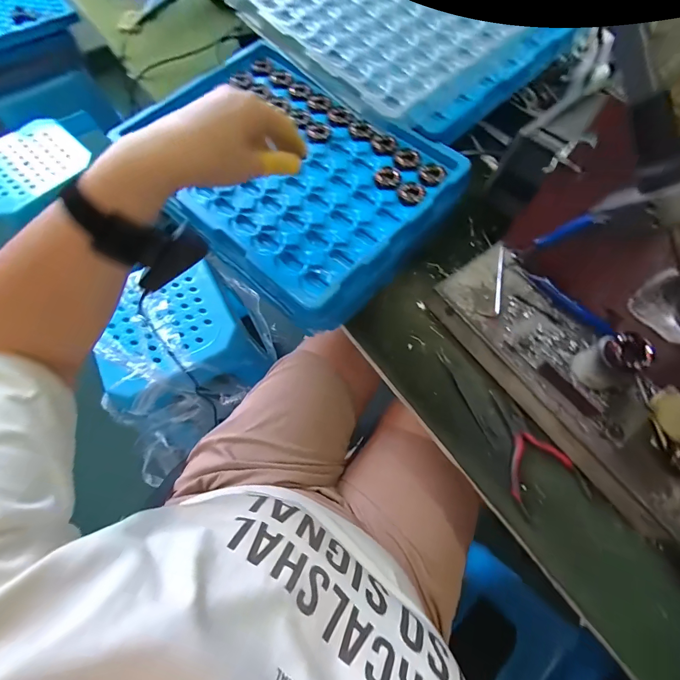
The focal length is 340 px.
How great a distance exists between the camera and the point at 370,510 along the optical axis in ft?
1.50

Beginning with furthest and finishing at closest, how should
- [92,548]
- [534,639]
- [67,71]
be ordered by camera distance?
1. [67,71]
2. [534,639]
3. [92,548]

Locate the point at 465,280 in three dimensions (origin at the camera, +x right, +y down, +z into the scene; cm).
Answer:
(13.5, -6.4, 37.2)

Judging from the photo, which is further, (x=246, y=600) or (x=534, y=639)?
(x=534, y=639)

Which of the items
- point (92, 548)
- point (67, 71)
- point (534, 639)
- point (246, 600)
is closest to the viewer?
point (92, 548)

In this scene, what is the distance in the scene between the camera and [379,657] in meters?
0.23

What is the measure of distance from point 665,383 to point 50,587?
45.9cm

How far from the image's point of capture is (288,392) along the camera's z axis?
0.50 m

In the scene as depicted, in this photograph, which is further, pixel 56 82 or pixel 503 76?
pixel 56 82

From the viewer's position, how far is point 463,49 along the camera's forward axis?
43.9cm

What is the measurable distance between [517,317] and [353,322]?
0.18 metres

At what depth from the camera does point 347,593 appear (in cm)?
24.9

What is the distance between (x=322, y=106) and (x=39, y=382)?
0.45 metres

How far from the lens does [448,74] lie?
42.9 centimetres

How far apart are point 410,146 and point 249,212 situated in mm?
214

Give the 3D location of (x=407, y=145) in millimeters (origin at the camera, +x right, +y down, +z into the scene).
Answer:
(84, -242, 427)

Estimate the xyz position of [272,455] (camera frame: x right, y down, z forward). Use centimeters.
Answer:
(-9.2, 15.9, 47.1)

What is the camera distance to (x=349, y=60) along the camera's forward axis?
45.1 cm

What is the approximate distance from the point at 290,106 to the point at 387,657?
577mm

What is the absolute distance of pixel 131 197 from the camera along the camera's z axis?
24.0cm

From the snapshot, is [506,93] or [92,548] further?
[506,93]

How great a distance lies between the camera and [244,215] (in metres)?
0.40

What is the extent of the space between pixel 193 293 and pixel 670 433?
79.8 cm
